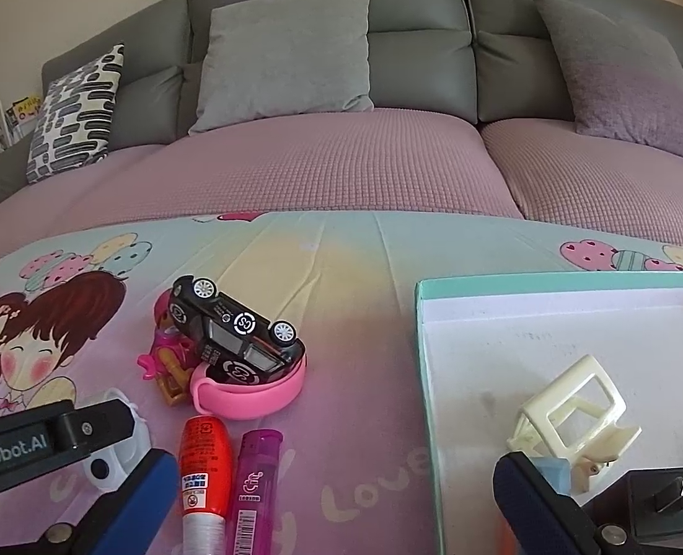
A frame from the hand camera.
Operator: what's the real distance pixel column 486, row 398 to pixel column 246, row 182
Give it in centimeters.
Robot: 39.4
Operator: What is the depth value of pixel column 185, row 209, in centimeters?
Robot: 44.8
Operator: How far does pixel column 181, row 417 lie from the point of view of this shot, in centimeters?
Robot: 18.6
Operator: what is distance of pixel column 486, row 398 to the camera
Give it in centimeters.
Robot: 17.3
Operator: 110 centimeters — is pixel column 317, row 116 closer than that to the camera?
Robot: Yes
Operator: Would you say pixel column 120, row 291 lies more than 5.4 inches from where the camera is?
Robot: Yes
